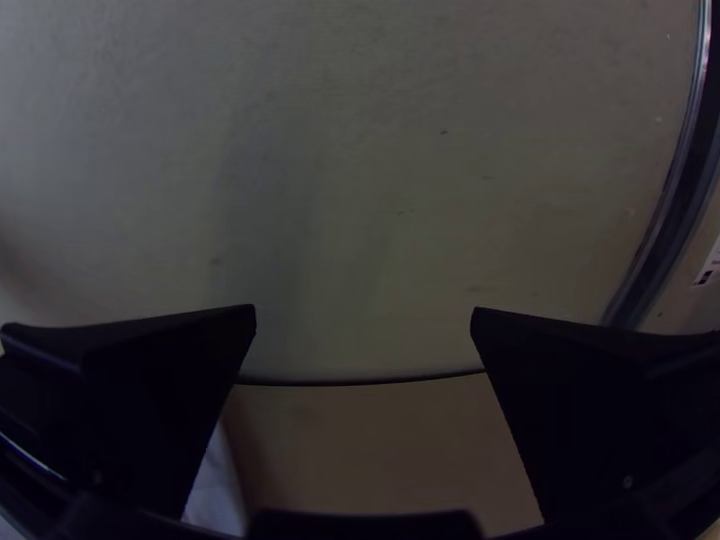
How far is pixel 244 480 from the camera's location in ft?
1.021

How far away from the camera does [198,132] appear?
0.229 m

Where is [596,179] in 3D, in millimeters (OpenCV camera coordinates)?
(231, -81, 268)

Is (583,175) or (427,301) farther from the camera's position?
(427,301)

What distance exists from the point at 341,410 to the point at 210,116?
1.113 feet

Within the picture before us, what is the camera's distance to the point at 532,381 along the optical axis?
0.074 meters

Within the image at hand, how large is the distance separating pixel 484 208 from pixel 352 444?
0.939ft

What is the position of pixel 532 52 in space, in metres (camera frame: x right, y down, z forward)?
(0.131, -0.160, 0.196)

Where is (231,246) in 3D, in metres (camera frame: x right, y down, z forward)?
(-0.117, -0.019, 0.298)

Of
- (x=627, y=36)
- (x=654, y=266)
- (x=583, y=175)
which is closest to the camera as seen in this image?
(x=627, y=36)

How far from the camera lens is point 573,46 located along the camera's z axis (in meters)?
0.189

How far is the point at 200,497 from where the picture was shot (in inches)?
10.87

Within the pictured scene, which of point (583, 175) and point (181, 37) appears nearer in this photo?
point (181, 37)

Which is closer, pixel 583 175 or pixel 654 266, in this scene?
pixel 583 175

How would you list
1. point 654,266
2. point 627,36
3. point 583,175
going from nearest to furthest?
point 627,36, point 583,175, point 654,266

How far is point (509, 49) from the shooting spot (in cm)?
19.6

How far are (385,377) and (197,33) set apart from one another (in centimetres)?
42.0

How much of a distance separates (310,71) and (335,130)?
4.8cm

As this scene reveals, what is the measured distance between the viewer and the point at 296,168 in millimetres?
254

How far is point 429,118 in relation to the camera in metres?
0.233

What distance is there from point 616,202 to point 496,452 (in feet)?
1.010

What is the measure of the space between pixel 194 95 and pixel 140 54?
0.061 metres

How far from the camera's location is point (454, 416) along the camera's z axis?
378 mm
